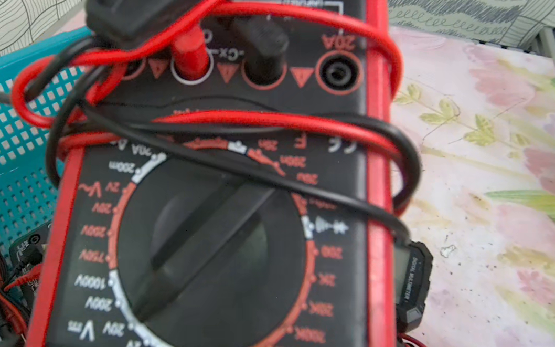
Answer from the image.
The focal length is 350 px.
Of the surface at (259,332) and the surface at (17,217), is the latter farther from the camera? Yes
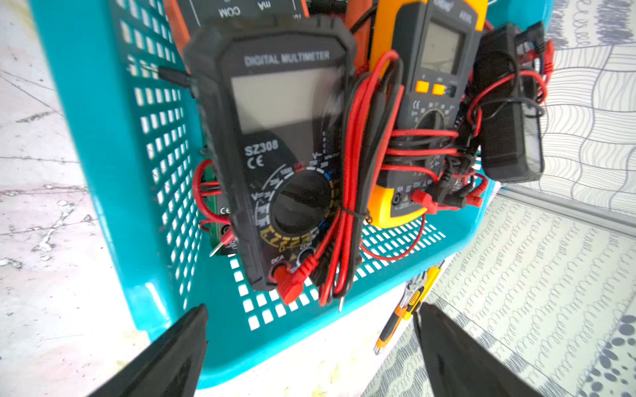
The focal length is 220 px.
Of the surface at (262,30) and the surface at (455,206), is the latter farther from the camera? Yes
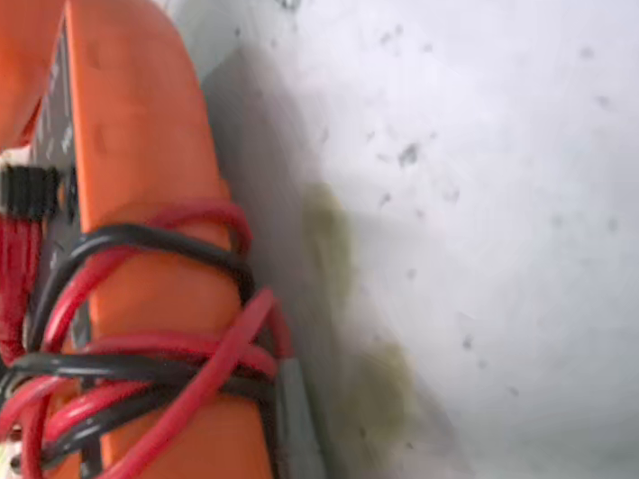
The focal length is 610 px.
Of the surface at (351,38) and the surface at (506,6), is the latter farther from the camera? No
